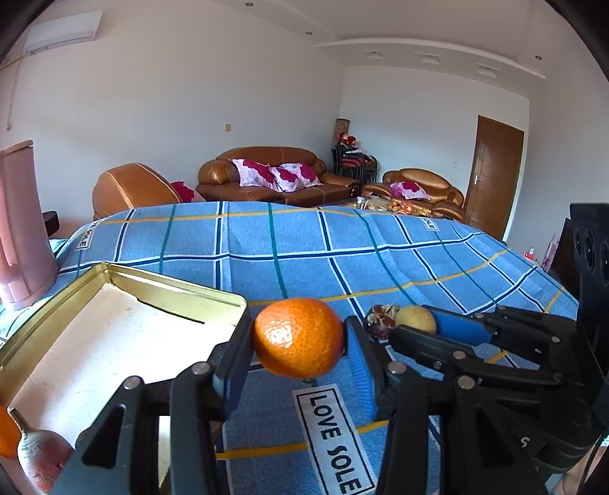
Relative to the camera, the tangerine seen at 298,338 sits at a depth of 9.6 cm.
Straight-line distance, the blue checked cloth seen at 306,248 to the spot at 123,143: 233.7 cm.
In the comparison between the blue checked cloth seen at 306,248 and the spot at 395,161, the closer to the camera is the blue checked cloth seen at 306,248.
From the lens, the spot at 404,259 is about 35.6 cm away.
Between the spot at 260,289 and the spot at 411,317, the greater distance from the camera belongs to the spot at 260,289.
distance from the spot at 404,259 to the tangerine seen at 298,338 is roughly 30.8 cm
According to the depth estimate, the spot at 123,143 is 160.7 cm from the camera.
